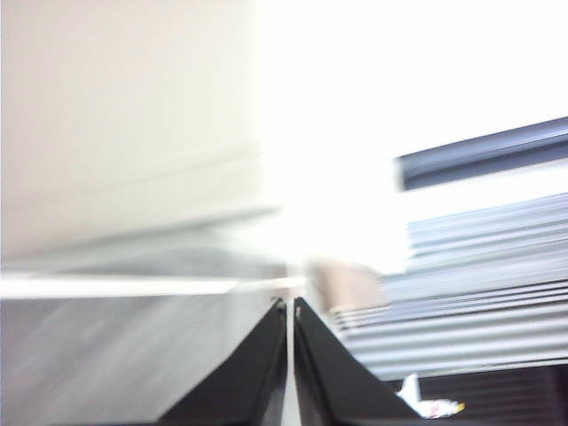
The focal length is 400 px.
**What's the range from the camera to the spot at pixel (28, 327)?**
~246mm

**Would you say the spot at pixel (309, 320) or the spot at pixel (61, 330) is farther from the camera?**
The spot at pixel (61, 330)

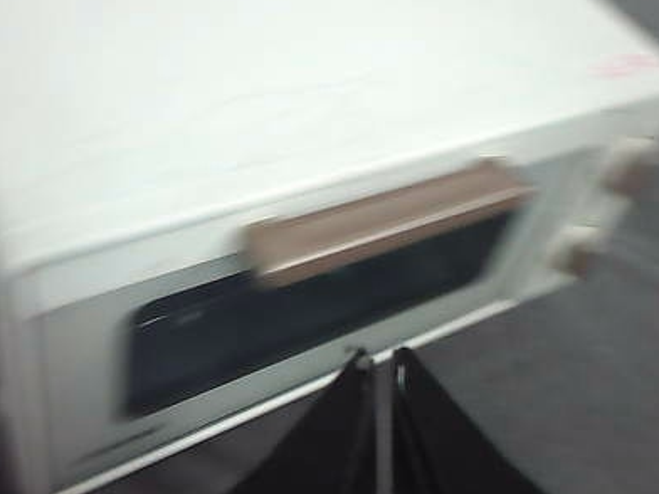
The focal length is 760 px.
**What's the range from the camera to the spot at pixel (163, 315)?**
~318mm

**Would you say the spot at pixel (328, 325) or the spot at pixel (116, 254) is farther from the camera?**
The spot at pixel (328, 325)

